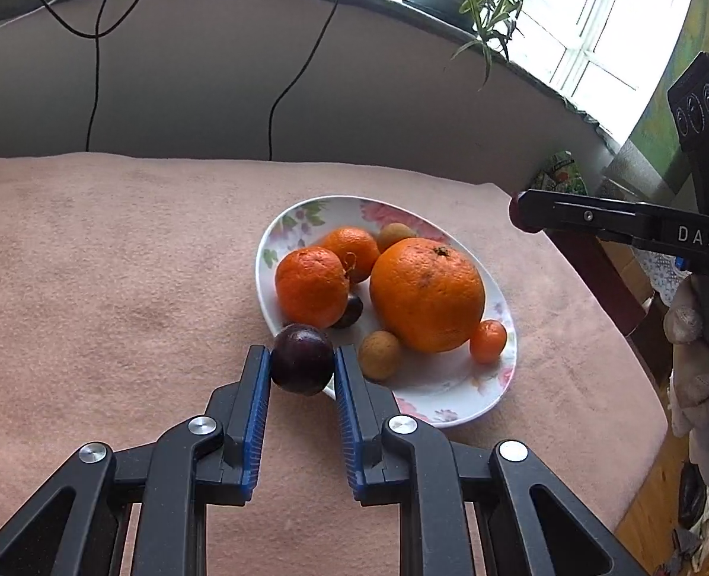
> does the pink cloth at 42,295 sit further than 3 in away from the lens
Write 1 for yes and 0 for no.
1
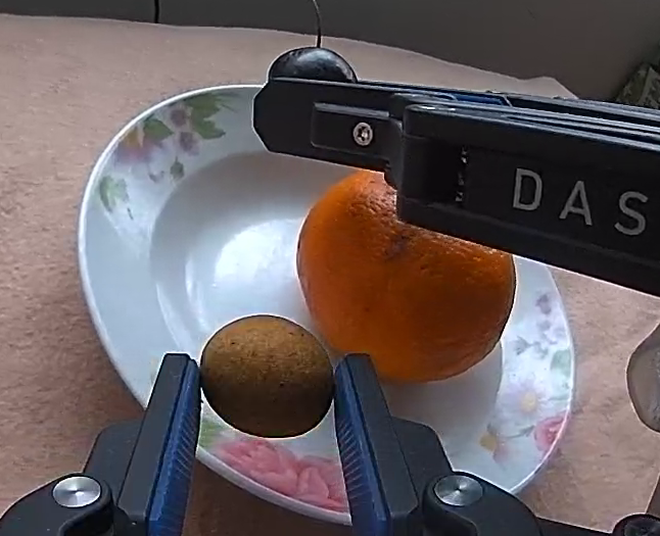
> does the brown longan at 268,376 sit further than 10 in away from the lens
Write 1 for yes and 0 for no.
0
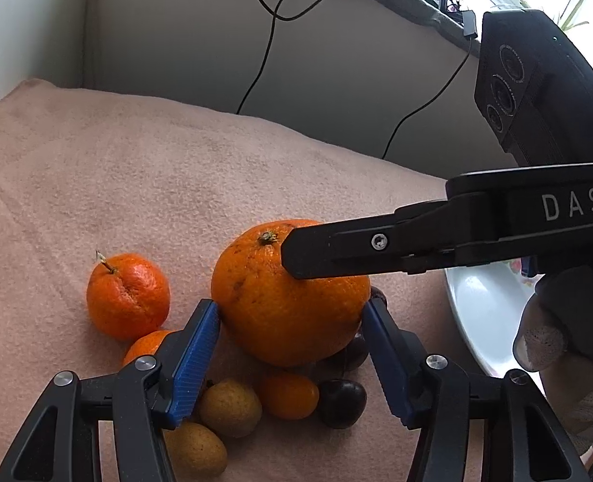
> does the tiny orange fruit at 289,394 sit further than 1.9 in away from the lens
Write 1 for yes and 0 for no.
1
